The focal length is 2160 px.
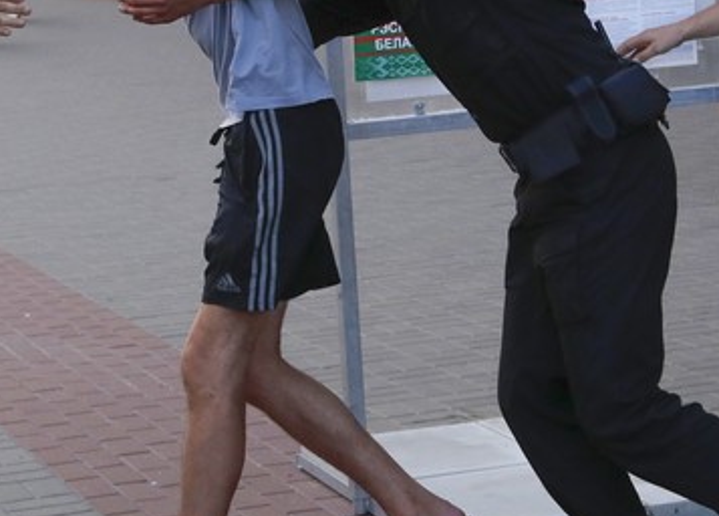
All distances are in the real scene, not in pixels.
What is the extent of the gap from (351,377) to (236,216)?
119cm

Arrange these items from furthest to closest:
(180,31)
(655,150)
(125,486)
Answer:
(180,31), (125,486), (655,150)

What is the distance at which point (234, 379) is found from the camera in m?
4.43

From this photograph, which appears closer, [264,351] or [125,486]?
[264,351]

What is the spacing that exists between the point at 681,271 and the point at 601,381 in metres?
4.50

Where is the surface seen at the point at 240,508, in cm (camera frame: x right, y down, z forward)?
(-31, 65, 565)

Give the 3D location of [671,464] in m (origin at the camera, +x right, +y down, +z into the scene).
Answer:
(0.61, 0.40, 4.28)

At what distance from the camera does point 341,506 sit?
5.64 metres

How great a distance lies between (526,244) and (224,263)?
2.08ft

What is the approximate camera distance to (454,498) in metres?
5.50

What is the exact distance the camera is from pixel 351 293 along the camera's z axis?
5.38m

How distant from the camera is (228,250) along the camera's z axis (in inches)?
170

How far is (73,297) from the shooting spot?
864 cm

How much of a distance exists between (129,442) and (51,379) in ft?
3.01

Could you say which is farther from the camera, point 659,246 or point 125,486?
point 125,486

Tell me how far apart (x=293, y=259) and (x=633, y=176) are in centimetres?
70

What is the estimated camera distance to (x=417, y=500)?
4.72 m

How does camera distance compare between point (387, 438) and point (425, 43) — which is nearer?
point (425, 43)

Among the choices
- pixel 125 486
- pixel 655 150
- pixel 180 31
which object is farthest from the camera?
pixel 180 31

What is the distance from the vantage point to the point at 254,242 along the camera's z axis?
14.2 ft

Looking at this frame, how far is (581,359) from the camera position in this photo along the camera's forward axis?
4307 mm

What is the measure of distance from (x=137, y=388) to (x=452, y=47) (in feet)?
9.69

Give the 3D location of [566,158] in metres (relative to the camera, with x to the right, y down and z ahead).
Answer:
(0.40, -0.19, 4.22)
